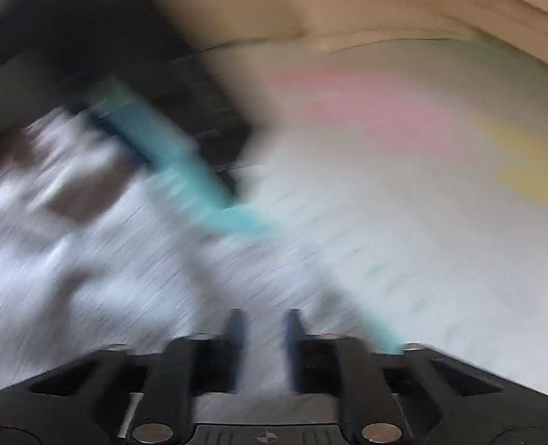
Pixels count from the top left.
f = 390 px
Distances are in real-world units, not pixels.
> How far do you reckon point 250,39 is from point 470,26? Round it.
From point 250,39 to point 470,26 it is 75 cm.
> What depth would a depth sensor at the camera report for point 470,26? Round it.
The estimated depth of point 470,26 from the camera is 96 cm.
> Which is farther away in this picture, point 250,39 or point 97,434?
When point 250,39 and point 97,434 are compared by camera distance, the farther is point 250,39.
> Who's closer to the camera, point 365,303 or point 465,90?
Point 365,303 and point 465,90 differ in depth, and the closer of them is point 365,303.
